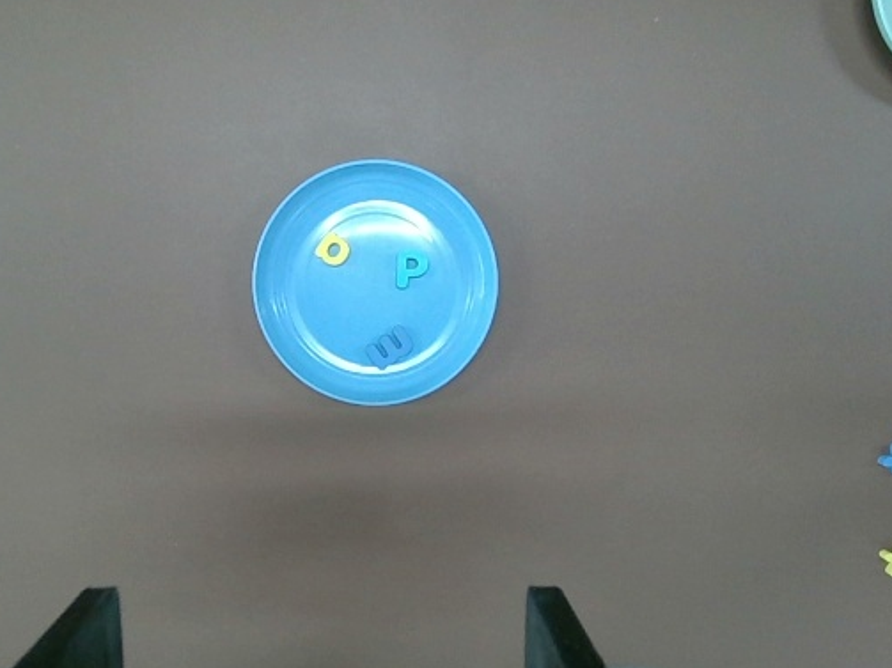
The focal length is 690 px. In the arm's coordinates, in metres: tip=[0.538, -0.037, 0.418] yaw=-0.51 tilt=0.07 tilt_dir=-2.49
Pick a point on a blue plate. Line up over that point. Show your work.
Blue plate: pixel (330, 337)
Where the gripper would land: (370, 340)
Offset right in the image ≈ -0.034 m
Offset up in the image ≈ 0.004 m
Image right, in the arm's axes = (cos(yaw), sin(yaw)) = (cos(-0.51), sin(-0.51)) = (0.873, -0.488)
Image up, in the arm's axes = (-sin(yaw), cos(yaw)) = (0.488, 0.873)
Move = offset right × image right + offset up × image up = -0.034 × (0.873, -0.488) + 0.004 × (0.488, 0.873) = (-0.028, 0.020) m
Goal = tip + move = (0.538, -0.037) + (-0.028, 0.020) = (0.510, -0.017) m
Distance to move = √((-0.028)² + 0.020²) = 0.034 m
Lined up before the move (within 0.02 m)? 0.034 ≥ 0.02, so no
